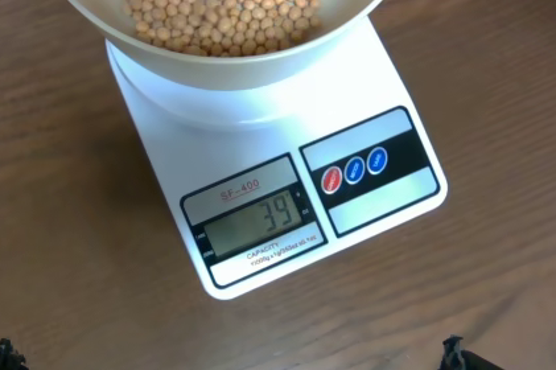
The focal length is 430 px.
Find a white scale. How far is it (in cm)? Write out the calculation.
Position in the image: (297, 168)
Edge pixels: (157, 176), (398, 75)
Size in pixels = √((398 - 157)² + (176 - 75)²) = 261 px
Real size ≈ 15.1 cm
Distance from the camera = focal length · real size / size in pixels = 430 · 15.1 / 261 = 24.9 cm
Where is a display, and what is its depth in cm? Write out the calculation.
Position in the image: (267, 217)
Edge pixels: (211, 242), (295, 206)
Size in pixels = √((295 - 211)² + (242 - 206)²) = 91 px
Real size ≈ 5.1 cm
Distance from the camera = focal length · real size / size in pixels = 430 · 5.1 / 91 = 24.1 cm
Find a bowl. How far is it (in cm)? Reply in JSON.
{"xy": [194, 74], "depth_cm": 17.9}
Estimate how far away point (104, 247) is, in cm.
25.4
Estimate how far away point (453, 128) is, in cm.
26.9
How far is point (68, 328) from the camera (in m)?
0.247
